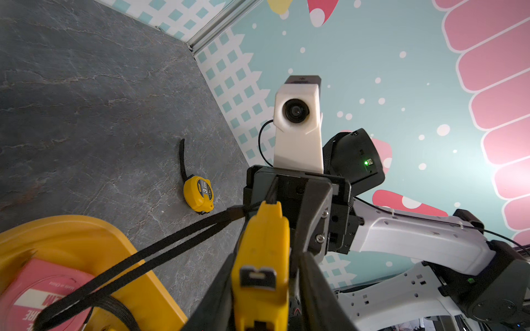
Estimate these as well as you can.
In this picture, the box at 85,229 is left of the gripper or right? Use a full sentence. Relative to my fingers, the box at 85,229 is on my left.
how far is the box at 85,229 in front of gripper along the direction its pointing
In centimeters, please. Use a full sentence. Ignoring sideways offset, the box at 85,229 is ahead of the fingertips along the gripper's axis by 5.6 centimeters.
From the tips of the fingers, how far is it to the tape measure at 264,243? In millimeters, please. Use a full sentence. The distance from the fingertips to the tape measure at 264,243 is 27 millimeters.
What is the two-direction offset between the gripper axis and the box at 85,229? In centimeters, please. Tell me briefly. You'd move 15.7 centimeters to the left and 3.4 centimeters down.
